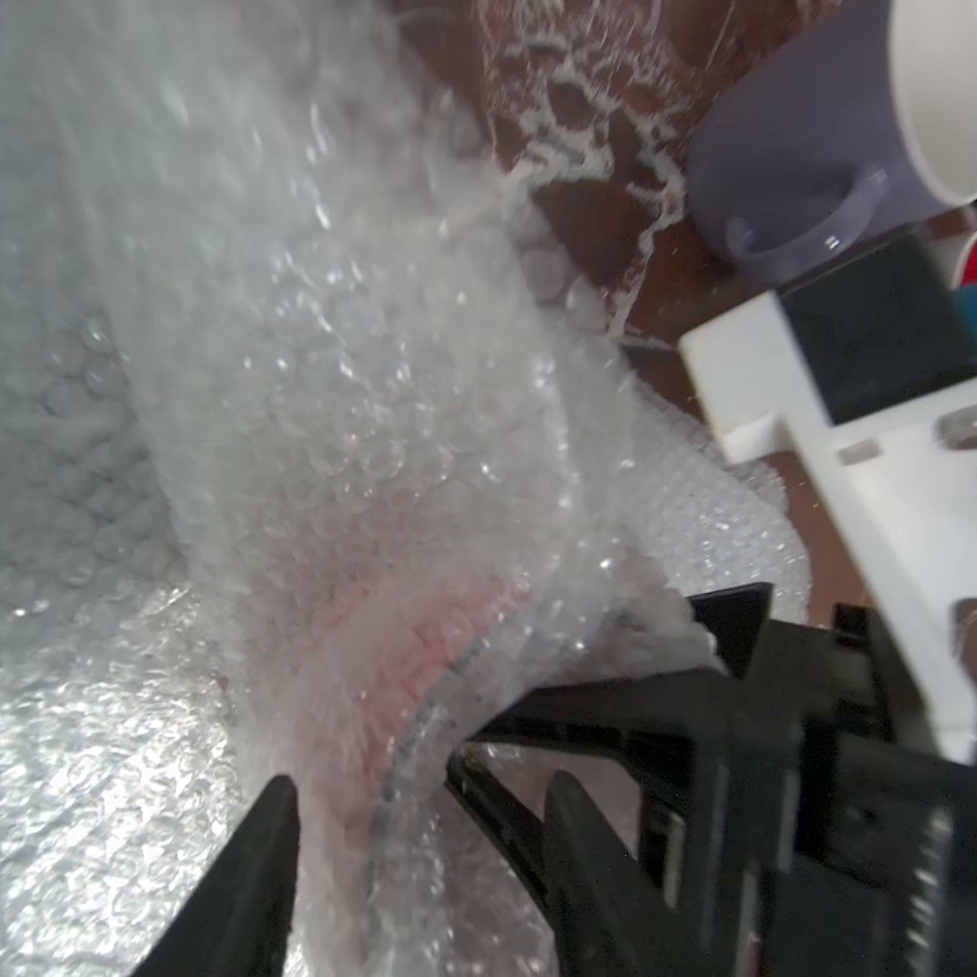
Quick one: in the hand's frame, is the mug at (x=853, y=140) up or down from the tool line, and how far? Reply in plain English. You'd move 10.4 centimetres up.
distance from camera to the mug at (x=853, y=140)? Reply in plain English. The mug at (x=853, y=140) sits about 20.2 centimetres away.
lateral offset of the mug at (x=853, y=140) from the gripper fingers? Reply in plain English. Looks like 16.0 centimetres right.
